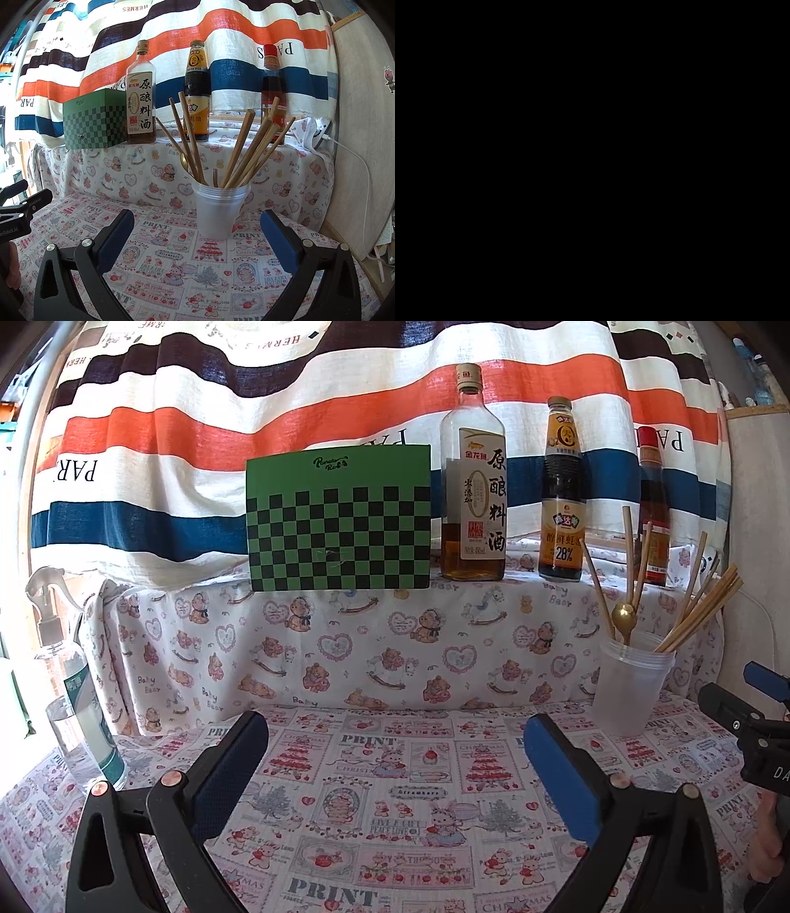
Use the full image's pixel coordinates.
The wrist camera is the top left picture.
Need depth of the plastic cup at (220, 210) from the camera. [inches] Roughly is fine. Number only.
9
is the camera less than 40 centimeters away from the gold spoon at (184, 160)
Yes.
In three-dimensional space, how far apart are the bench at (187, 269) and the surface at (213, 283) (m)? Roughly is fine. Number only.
0.04
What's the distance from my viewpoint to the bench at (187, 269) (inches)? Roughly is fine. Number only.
7
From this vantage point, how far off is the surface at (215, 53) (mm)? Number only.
240
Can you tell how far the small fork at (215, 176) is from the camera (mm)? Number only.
287
